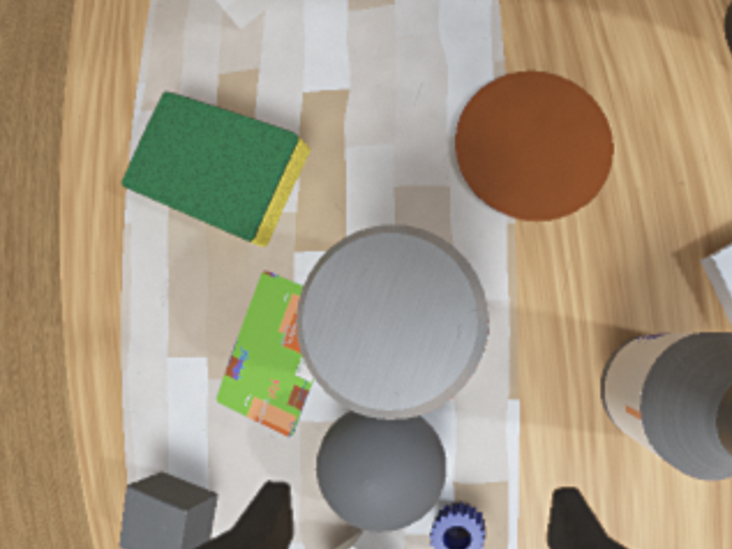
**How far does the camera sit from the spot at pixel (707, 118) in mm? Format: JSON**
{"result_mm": 299}

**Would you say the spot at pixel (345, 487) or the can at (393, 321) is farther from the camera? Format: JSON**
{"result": "spot at pixel (345, 487)"}

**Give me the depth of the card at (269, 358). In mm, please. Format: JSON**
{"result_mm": 336}

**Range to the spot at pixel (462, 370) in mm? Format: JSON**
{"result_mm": 205}

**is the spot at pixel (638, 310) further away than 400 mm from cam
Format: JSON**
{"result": false}

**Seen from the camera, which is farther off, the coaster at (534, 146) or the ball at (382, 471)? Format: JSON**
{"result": "coaster"}

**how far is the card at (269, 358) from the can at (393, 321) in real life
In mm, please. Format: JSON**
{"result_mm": 144}

